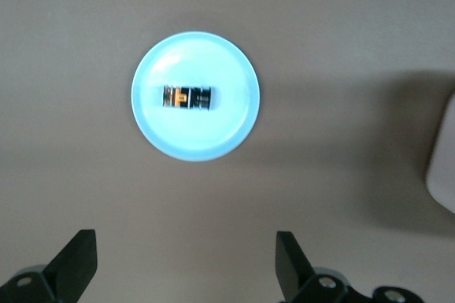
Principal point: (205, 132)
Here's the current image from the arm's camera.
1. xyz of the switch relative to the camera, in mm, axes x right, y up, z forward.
-24, 50, 424
